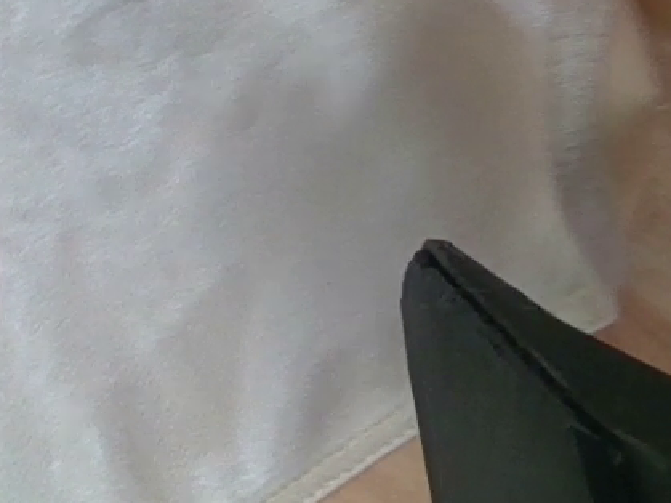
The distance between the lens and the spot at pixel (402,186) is 19.6 cm.
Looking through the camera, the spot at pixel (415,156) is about 19.4 cm away.
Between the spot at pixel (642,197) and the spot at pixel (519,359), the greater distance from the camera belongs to the spot at pixel (642,197).
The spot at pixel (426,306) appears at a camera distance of 13.5 cm.
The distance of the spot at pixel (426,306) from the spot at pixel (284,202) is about 7.0 cm.
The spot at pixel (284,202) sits 20.0 cm from the camera.
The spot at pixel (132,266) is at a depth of 21.0 cm.
